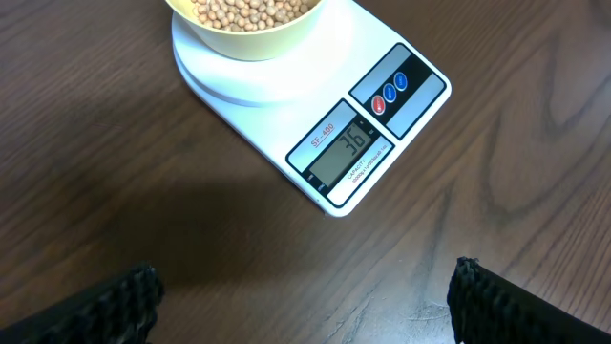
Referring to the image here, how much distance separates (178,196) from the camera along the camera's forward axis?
0.236m

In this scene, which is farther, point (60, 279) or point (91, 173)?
point (91, 173)

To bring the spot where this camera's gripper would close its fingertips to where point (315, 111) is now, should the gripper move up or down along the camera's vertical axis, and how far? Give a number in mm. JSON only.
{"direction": "up", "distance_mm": 80}

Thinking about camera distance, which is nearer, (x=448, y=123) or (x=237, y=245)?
(x=237, y=245)

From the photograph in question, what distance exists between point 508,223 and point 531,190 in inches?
1.40

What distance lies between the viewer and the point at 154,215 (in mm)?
231

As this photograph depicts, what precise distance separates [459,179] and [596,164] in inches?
4.73

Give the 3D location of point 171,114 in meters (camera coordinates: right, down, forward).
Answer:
(-0.112, -0.048, 0.254)

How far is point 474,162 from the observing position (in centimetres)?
25.3

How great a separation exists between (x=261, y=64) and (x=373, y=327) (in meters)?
0.209

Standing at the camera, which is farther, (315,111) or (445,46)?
(445,46)

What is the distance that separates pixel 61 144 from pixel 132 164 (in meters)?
0.061

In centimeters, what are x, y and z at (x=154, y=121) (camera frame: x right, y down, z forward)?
(-12.5, -4.1, 25.2)

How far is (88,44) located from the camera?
0.886ft

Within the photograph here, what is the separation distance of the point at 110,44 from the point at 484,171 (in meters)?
0.338

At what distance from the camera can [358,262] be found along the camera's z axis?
22.8 cm

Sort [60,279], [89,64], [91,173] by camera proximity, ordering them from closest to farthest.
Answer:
[60,279]
[91,173]
[89,64]

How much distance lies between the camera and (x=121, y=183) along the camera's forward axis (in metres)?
0.237

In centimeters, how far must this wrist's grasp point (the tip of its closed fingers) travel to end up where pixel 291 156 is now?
13.9

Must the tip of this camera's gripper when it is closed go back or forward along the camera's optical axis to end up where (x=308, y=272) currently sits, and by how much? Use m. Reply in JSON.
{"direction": "forward", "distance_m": 0.129}

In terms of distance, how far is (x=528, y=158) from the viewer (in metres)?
0.256

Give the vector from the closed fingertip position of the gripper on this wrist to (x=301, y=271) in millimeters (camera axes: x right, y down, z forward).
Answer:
(-4, 38, 129)

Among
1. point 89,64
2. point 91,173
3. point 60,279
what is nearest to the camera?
point 60,279

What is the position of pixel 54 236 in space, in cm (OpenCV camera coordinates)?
(-18.5, 4.7, 22.5)

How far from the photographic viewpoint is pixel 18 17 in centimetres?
27.5

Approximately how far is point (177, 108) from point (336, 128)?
133 mm

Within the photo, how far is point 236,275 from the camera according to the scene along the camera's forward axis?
0.222 meters
